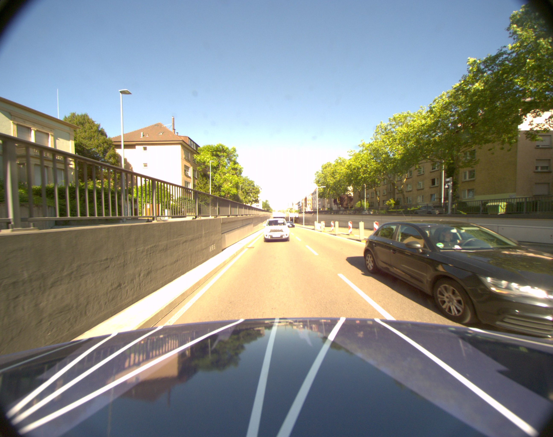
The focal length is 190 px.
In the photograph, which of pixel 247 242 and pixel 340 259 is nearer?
pixel 340 259

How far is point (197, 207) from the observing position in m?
7.00

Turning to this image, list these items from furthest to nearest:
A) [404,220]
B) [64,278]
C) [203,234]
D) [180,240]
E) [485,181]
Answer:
1. [485,181]
2. [404,220]
3. [203,234]
4. [180,240]
5. [64,278]

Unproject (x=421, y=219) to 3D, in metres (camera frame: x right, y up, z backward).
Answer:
(14.21, 0.17, -19.16)

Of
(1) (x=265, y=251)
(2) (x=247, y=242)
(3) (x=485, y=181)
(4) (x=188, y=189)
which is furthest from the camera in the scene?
(4) (x=188, y=189)

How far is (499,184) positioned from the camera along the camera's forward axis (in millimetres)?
24431

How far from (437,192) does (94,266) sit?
44.2 meters

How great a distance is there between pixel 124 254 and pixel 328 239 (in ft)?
43.5

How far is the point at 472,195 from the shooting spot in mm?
27965

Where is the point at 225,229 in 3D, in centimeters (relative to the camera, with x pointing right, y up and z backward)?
(-261, -42, -967)

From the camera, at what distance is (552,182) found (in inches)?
894

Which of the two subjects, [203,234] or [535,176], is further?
[535,176]

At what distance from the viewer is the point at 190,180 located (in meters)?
35.8

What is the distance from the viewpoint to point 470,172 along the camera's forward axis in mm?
28450

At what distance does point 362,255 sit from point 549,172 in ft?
113

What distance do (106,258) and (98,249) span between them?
20 cm

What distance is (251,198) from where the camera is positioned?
194 ft

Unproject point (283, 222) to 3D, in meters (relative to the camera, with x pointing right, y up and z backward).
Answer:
(0.44, -0.13, -15.16)

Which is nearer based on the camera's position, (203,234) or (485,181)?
(203,234)

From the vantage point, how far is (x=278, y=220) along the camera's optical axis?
14.7 meters

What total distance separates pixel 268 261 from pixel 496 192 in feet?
109

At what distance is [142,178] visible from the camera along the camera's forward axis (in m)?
32.6

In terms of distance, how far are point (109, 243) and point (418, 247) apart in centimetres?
632
